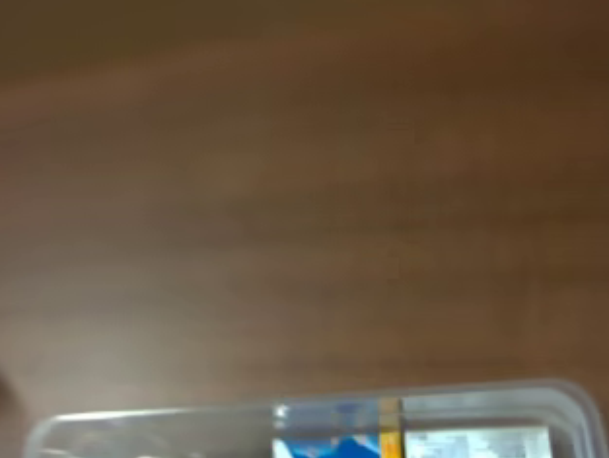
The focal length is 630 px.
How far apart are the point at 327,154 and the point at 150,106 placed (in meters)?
0.20

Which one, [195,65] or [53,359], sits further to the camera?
[195,65]

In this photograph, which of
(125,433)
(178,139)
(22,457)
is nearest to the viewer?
(125,433)

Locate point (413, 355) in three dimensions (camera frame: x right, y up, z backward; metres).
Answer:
(0.074, -0.087, -0.428)

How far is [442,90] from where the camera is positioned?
530 millimetres

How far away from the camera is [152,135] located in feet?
1.99

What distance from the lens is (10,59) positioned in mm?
667

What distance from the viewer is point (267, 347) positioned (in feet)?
1.52

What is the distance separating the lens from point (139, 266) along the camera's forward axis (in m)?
0.54

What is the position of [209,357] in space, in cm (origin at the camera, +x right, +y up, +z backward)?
(-7.2, -9.8, -47.4)

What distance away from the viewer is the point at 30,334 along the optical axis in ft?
1.76

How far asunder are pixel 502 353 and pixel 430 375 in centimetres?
4.9

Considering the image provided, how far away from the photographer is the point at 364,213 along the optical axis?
494 millimetres

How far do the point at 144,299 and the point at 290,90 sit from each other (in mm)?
227

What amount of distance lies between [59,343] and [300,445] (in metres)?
0.25

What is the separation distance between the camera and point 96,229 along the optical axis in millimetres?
570

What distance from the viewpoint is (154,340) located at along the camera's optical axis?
1.623 ft

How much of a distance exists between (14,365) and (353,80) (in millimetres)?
380

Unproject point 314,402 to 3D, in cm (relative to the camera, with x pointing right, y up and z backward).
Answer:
(0.5, -9.5, -34.3)

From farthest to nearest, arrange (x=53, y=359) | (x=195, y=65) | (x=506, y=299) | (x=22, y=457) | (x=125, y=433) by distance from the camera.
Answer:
(x=195, y=65) → (x=53, y=359) → (x=22, y=457) → (x=506, y=299) → (x=125, y=433)

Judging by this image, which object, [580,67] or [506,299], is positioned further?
[580,67]

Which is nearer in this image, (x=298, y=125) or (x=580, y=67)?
(x=580, y=67)

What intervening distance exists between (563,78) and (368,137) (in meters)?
0.16
